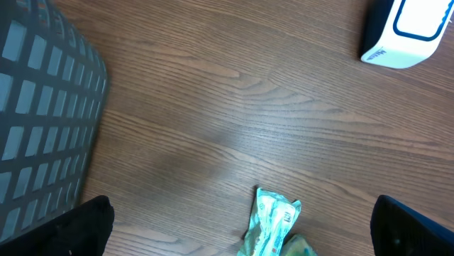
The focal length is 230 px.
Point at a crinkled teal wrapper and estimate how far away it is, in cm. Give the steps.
Location: (273, 216)
Edge pixels: (249, 222), (287, 233)
Apparent span = √((287 − 249)² + (233 − 222)²) = 40 px
True span ≈ 6.0 cm
Depth = focal length × true span ÷ apparent span = 230 × 6.0 ÷ 40 = 34.5 cm
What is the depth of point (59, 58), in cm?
20.5
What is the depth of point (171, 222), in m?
0.37
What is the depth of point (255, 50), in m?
0.38
